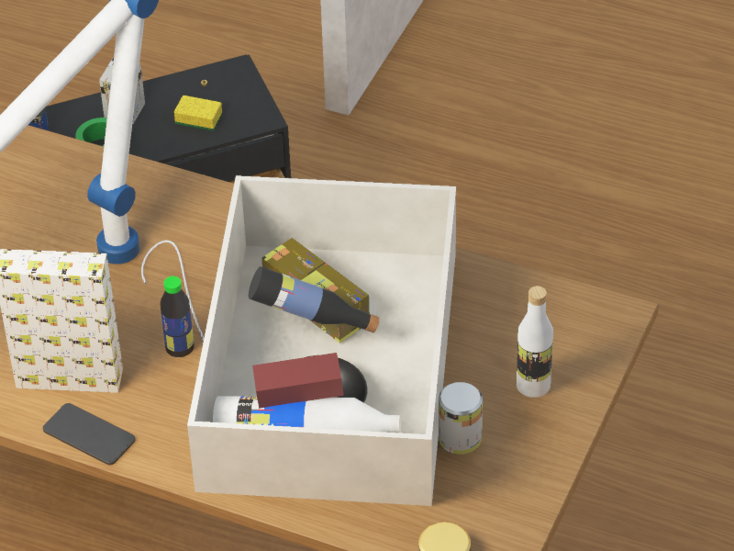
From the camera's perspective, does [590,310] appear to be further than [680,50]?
No

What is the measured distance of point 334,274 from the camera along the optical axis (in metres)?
4.20

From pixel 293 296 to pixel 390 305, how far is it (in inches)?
10.20

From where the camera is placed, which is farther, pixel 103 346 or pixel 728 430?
pixel 728 430

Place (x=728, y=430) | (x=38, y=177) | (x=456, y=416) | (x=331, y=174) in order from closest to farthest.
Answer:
(x=456, y=416)
(x=38, y=177)
(x=728, y=430)
(x=331, y=174)

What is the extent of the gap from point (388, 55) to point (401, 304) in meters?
1.90

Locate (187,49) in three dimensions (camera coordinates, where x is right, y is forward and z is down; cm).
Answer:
(-46.5, 608.2, -58.6)

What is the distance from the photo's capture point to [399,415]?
3930 millimetres

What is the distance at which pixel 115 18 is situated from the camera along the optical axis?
13.218 feet

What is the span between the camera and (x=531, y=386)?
4067 millimetres

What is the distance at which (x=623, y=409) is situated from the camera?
5180 mm

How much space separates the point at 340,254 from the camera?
14.240ft

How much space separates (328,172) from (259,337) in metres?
1.59

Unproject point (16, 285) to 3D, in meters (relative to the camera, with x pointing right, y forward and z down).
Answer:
(-0.589, 3.939, 0.016)

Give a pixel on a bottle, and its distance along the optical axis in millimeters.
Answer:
[176,319], 4101 millimeters

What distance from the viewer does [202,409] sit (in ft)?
12.86

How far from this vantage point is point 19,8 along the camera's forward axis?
6214 millimetres

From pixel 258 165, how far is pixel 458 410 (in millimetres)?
1323
